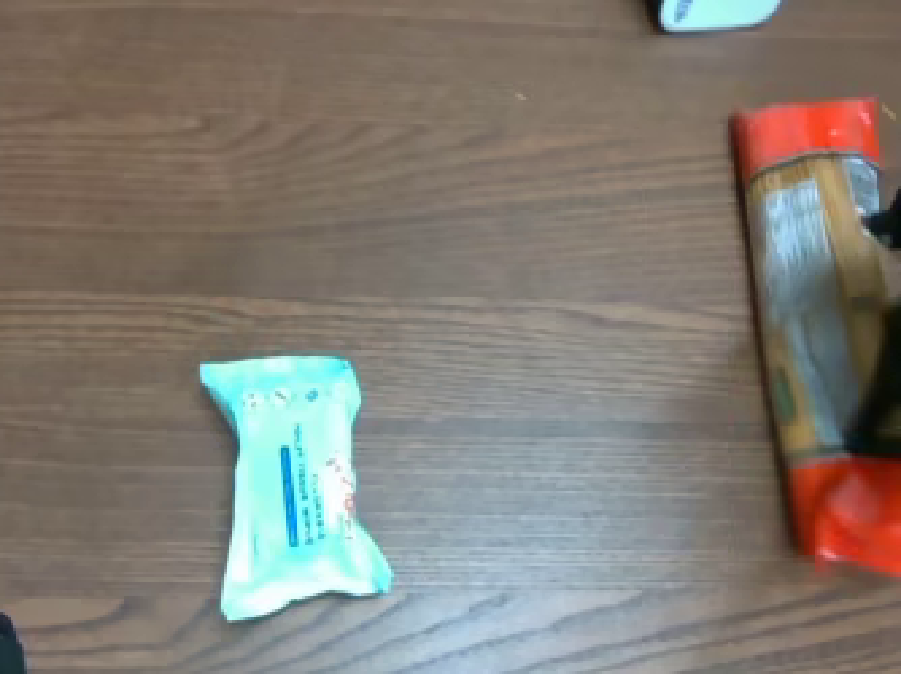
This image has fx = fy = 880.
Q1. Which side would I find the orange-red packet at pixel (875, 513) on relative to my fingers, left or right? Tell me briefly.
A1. I'd say right.

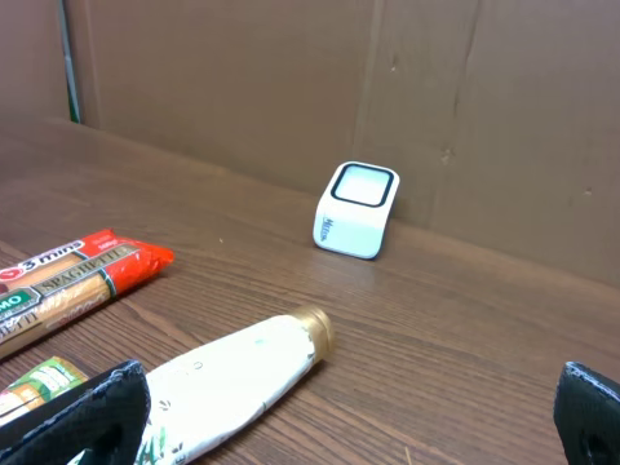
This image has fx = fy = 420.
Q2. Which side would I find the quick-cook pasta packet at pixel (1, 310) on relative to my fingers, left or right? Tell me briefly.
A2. I'd say left.

